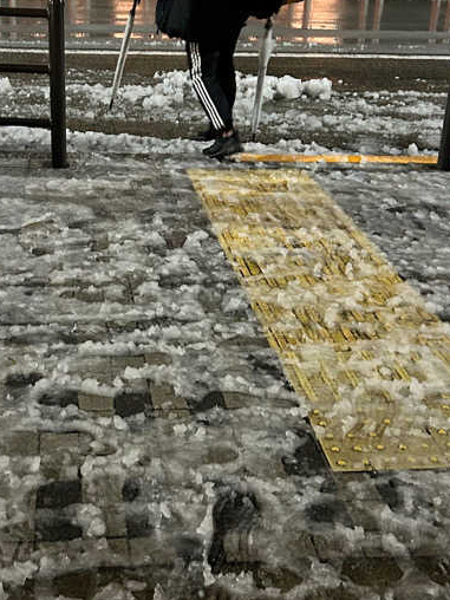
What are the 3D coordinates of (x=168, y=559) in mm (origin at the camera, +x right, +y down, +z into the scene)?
(-170, 746, 2653)

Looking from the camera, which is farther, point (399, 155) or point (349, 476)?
point (399, 155)

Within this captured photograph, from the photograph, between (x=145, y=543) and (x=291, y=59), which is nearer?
(x=145, y=543)

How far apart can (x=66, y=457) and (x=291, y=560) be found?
819mm

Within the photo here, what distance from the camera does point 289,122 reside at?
25.4 ft

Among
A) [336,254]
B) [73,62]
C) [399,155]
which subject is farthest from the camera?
[73,62]

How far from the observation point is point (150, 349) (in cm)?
370

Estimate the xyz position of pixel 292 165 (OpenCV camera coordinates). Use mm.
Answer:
(485, -973, 6349)

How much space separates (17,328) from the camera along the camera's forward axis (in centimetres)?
381

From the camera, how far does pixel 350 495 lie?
2.98m

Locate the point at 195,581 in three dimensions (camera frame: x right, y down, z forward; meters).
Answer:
(-0.09, 0.79, 2.59)

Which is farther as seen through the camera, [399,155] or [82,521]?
[399,155]

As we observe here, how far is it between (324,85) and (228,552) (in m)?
6.97

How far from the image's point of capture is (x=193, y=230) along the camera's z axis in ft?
16.3

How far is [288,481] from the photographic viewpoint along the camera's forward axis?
3010 mm

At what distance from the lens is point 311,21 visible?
1479cm

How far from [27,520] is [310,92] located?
6901mm

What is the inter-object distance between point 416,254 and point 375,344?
1144mm

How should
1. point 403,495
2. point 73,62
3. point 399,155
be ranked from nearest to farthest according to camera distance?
point 403,495 < point 399,155 < point 73,62

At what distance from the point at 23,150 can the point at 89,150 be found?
19.5 inches

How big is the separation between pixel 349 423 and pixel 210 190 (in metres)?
2.67

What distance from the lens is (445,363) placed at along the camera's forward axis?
3.80 metres

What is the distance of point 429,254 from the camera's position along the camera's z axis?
16.1 feet
